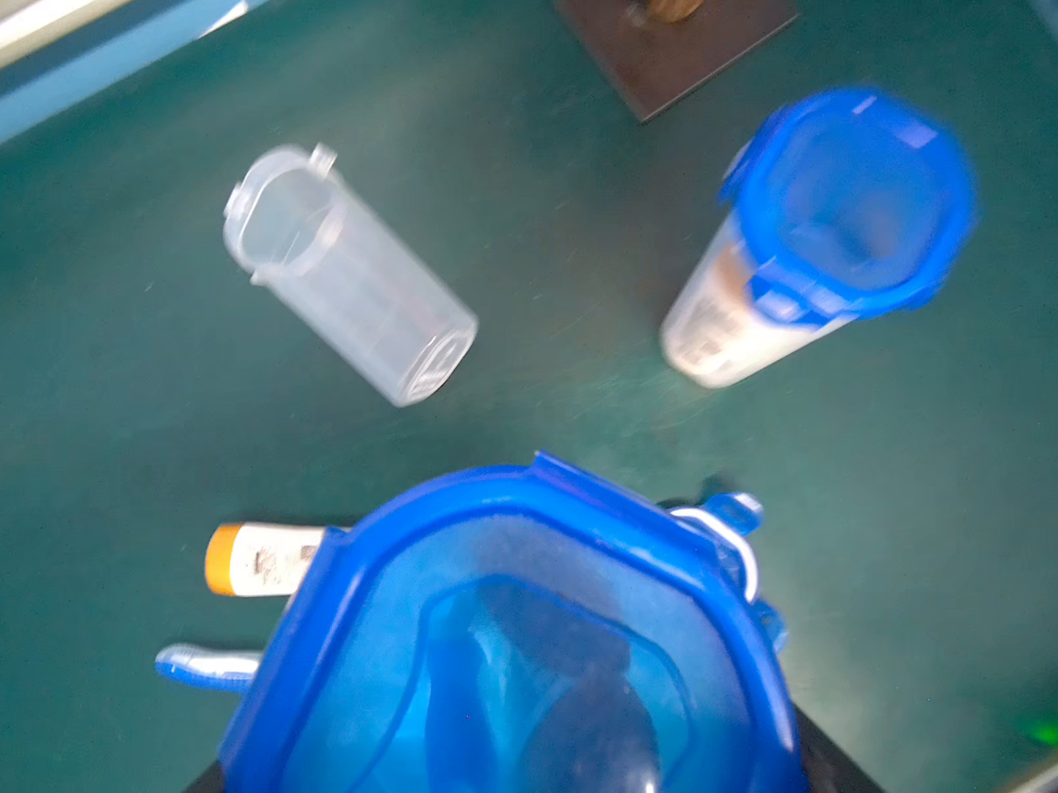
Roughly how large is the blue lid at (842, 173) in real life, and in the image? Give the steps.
Real size ≈ 8.2 cm
Edges: (818, 93), (885, 312)
Size in pixels = √((885 - 818)² + (312 - 93)²) = 229 px
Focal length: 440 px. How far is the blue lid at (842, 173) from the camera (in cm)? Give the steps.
Depth = focal length × real size / size in pixels = 440 × 8.2 / 229 = 15.8 cm
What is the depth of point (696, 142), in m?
0.324
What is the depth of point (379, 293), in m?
0.252
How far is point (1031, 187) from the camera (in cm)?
31.2
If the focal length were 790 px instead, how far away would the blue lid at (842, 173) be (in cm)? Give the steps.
Depth = focal length × real size / size in pixels = 790 × 8.2 / 229 = 28.3 cm
